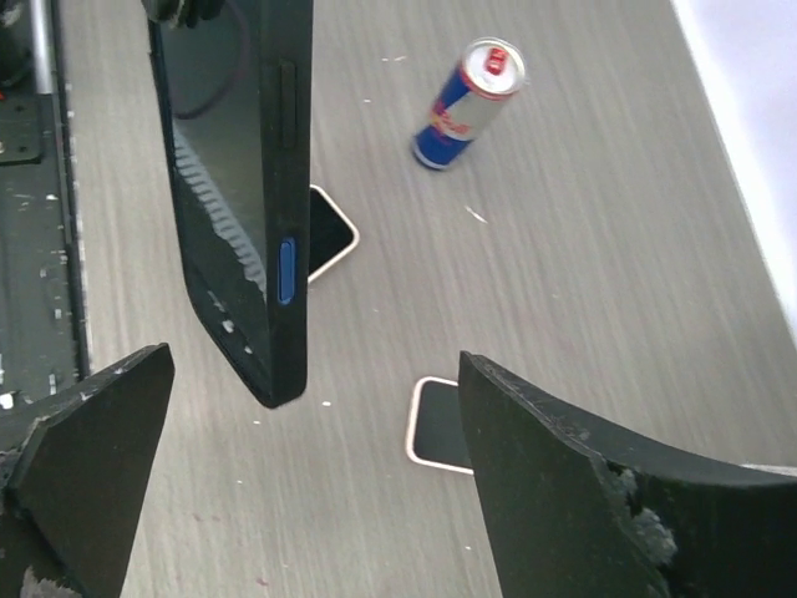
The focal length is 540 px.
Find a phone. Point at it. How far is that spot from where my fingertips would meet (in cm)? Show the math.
Where the fingertips would meet: pixel (311, 361), depth ≈ 14.9 cm
Phone: pixel (435, 442), depth ≈ 47.0 cm
Forward = object depth - fingertip depth = 47.0 - 14.9 = 32.1 cm
Right of the fingertips ≈ 10.1 cm
Down from the fingertips ≈ 10.7 cm
Straight-line distance = √(forward² + right² + down²) = √(32.1² + 10.1² + 10.7²) = 35.3 cm
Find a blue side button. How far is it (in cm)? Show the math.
Position in the image: (285, 285)
Edges: (285, 304), (288, 238)
Size in pixels = √((288 - 285)² + (304 - 238)²) = 66 px
True size ≈ 1.7 cm
Distance from the camera = focal length × true size / size in pixels = 540 × 1.7 / 66 = 13.9 cm
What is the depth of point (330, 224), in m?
0.500
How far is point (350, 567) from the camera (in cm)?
44.3
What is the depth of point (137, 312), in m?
0.463
